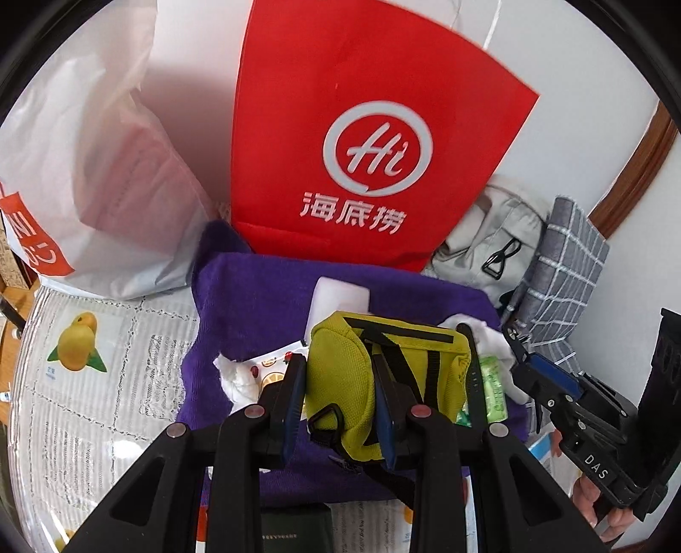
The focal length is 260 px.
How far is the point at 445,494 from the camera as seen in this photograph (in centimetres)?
4.4

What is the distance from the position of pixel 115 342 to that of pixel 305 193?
226mm

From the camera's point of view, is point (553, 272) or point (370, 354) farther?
point (553, 272)

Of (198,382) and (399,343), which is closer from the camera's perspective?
(399,343)

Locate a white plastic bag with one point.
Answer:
(107, 170)

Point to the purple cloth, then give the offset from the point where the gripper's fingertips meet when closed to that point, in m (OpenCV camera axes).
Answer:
(264, 298), offset (-0.065, -0.032, 0.100)

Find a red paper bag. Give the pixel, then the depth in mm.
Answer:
(362, 128), 159 mm

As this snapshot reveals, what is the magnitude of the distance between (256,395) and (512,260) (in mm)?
332

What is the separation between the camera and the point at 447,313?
0.299 meters

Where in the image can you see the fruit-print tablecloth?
(85, 383)

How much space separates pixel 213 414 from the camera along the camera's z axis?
0.525ft

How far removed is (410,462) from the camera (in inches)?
2.48

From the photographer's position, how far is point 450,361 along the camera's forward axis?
14.2 centimetres

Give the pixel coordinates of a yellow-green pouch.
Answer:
(409, 362)

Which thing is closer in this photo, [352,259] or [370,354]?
[370,354]

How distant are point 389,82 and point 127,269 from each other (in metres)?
0.243

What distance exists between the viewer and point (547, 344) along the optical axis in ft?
1.114

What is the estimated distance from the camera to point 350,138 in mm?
166

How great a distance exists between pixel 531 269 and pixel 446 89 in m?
0.251

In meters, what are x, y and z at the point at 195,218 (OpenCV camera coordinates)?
(-0.130, -0.071, 0.210)

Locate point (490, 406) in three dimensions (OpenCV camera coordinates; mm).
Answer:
(155, 111, 213)

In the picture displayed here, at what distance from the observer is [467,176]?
194 mm
